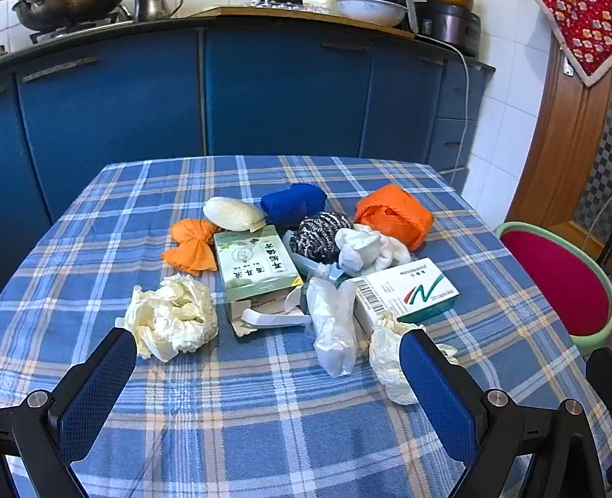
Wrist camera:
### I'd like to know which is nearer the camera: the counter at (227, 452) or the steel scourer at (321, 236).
The nearer one is the counter.

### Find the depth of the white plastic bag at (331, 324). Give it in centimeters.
Close to 19.6 centimeters.

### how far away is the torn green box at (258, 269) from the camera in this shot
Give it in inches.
Maybe 9.4 inches.

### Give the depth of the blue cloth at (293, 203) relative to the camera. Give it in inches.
Its depth is about 12.1 inches.

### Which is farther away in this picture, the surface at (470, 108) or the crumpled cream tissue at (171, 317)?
the surface at (470, 108)

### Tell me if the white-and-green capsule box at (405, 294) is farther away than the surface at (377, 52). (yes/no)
no

